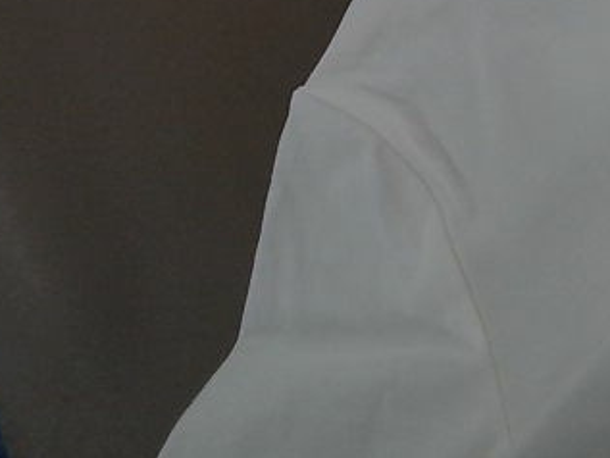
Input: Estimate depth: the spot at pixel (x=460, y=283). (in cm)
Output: 28.6
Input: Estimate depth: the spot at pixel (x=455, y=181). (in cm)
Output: 29.1
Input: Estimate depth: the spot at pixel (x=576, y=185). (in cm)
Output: 27.2
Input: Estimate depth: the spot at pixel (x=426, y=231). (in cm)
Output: 29.4
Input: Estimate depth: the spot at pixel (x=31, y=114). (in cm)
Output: 38.9
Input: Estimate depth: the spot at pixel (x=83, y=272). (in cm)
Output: 36.4
